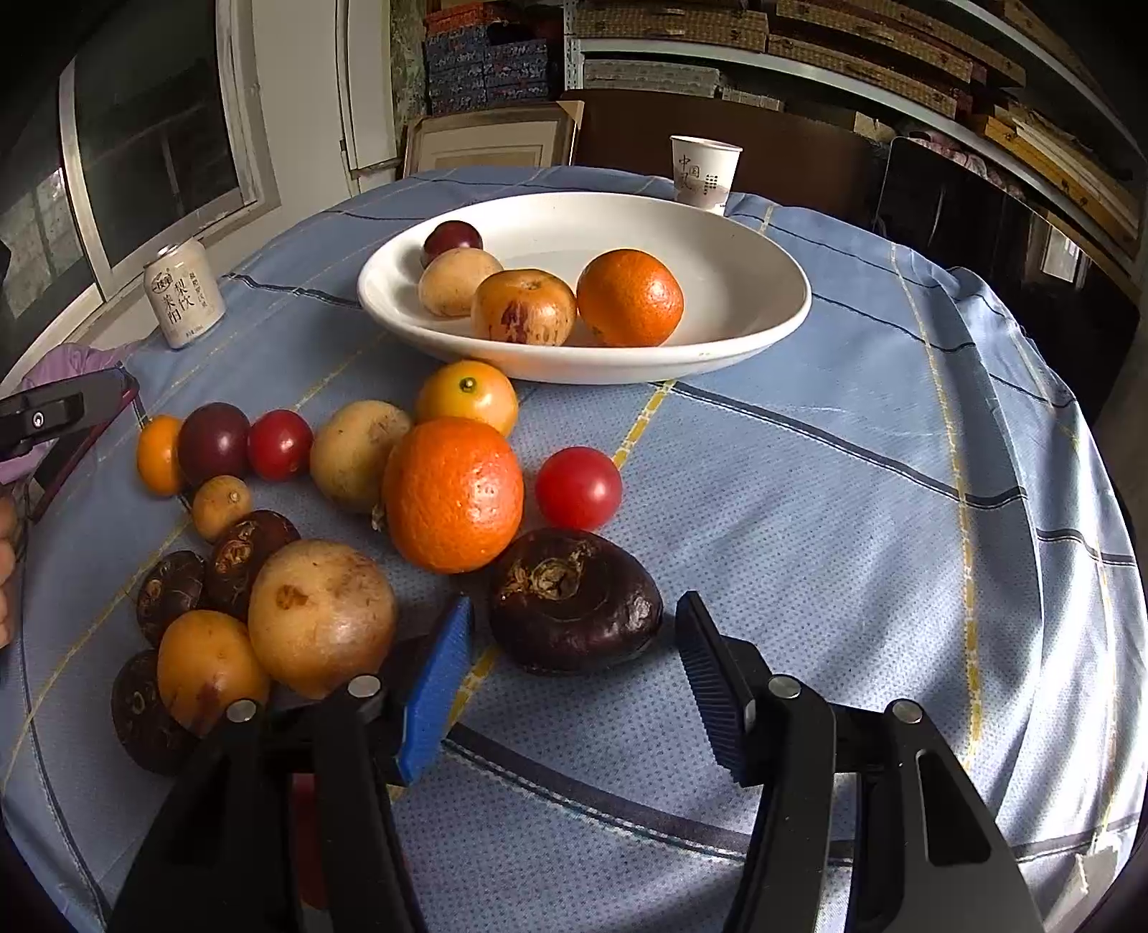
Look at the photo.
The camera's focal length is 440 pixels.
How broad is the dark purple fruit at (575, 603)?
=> Roughly 0.046 metres.
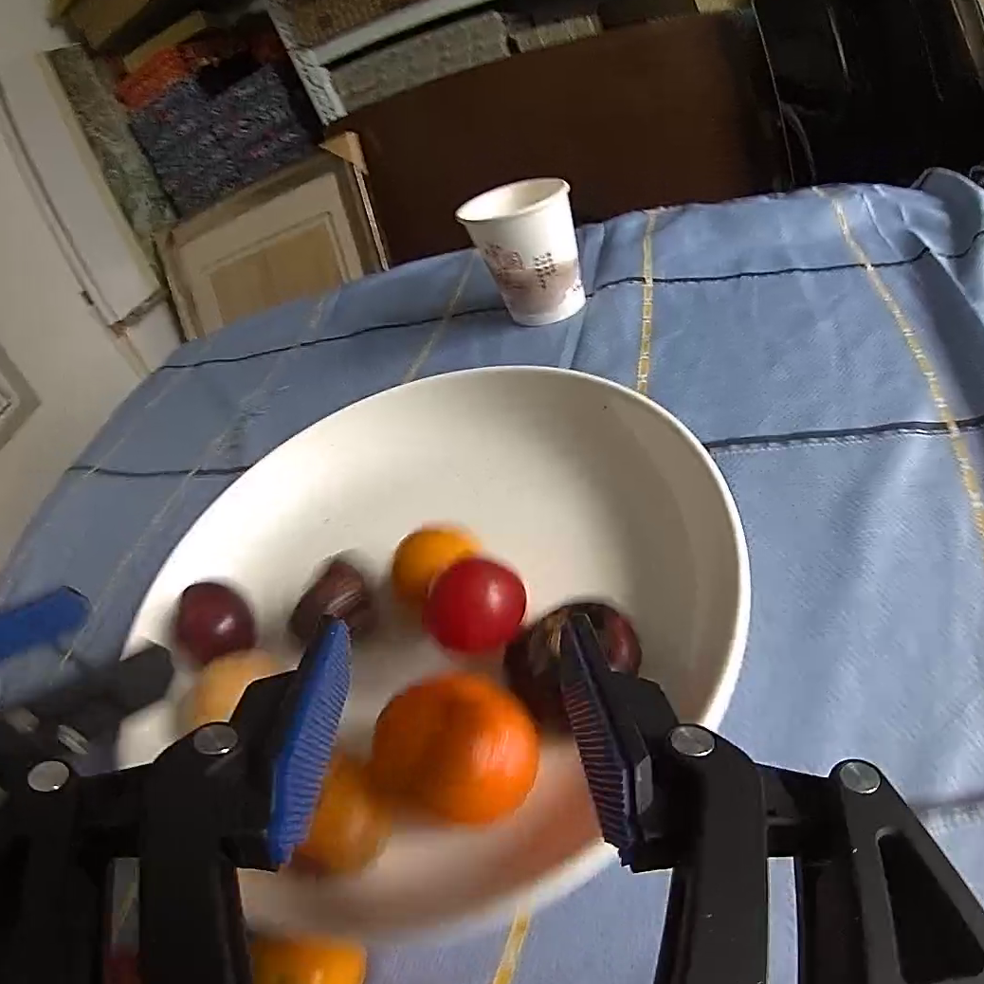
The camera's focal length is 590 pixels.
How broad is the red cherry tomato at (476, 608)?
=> Roughly 0.029 metres.
